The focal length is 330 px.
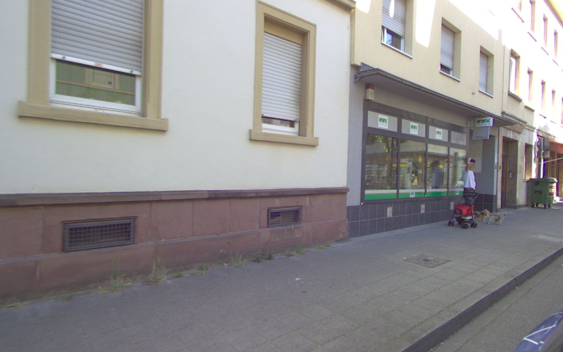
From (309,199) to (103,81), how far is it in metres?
3.70

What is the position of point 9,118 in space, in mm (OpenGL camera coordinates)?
(-2722, 556, -3201)

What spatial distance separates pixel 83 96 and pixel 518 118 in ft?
50.8

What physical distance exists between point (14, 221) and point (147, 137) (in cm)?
161

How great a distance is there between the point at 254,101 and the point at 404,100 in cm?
464

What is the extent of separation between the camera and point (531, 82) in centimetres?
1639

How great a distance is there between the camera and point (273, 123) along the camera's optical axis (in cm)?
575

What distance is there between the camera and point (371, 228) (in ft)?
24.3

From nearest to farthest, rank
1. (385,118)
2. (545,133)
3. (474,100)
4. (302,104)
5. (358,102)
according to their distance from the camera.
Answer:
(302,104)
(358,102)
(385,118)
(474,100)
(545,133)

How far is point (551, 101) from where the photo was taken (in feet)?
60.0

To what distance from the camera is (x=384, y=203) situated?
7.70 m

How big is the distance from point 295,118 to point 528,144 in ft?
48.0

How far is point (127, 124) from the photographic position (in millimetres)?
3888

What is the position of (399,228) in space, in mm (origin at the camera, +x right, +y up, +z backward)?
(2833, -1219, -8130)

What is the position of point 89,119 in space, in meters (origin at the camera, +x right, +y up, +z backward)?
(-2.12, 0.60, -3.58)

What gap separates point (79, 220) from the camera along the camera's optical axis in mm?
3571

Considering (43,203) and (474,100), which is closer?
(43,203)

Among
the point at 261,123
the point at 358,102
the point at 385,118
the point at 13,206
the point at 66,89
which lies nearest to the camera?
the point at 13,206

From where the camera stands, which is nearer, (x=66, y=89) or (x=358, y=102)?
(x=66, y=89)

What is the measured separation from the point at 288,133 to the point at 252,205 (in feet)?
5.00

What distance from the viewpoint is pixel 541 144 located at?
16651 millimetres

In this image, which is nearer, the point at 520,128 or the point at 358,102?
the point at 358,102

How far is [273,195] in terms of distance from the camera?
5.40 meters
